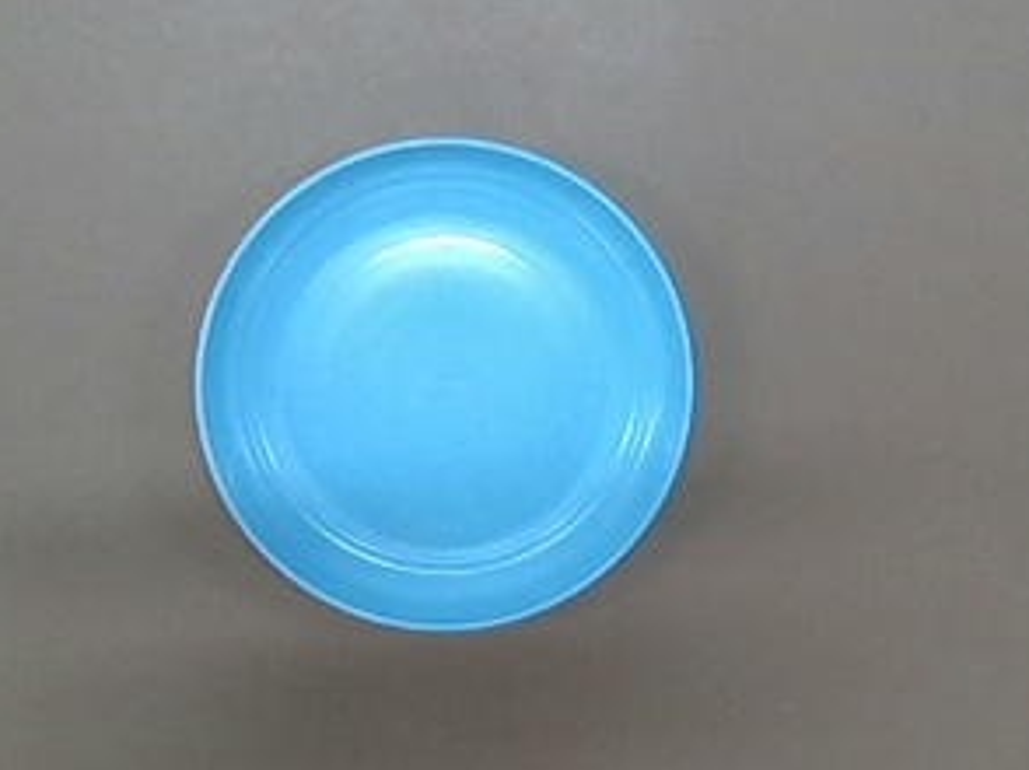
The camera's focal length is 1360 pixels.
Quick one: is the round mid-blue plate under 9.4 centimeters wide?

No.

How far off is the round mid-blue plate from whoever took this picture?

55.6 centimeters.

